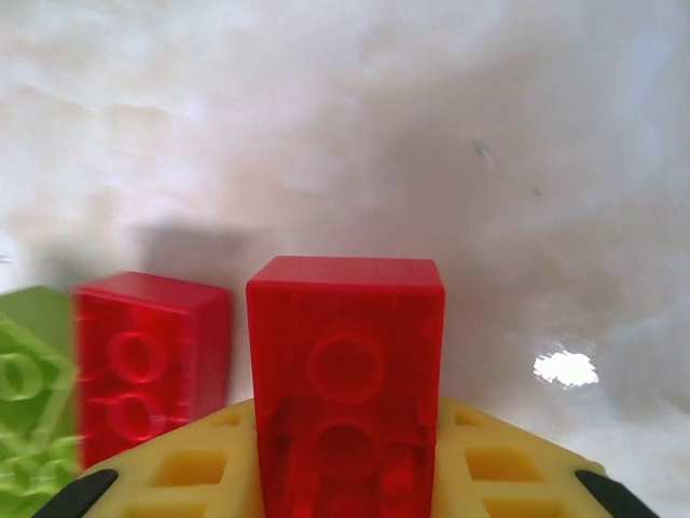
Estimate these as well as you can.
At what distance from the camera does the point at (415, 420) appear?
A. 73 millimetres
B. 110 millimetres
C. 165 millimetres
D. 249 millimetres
A. 73 millimetres
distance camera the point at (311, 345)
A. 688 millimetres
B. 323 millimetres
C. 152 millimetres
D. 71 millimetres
D. 71 millimetres
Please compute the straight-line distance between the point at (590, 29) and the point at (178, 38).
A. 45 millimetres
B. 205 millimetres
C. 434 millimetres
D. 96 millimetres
D. 96 millimetres
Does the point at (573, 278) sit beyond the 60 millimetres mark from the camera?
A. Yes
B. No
A. Yes
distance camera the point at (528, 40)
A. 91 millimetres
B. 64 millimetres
A. 91 millimetres
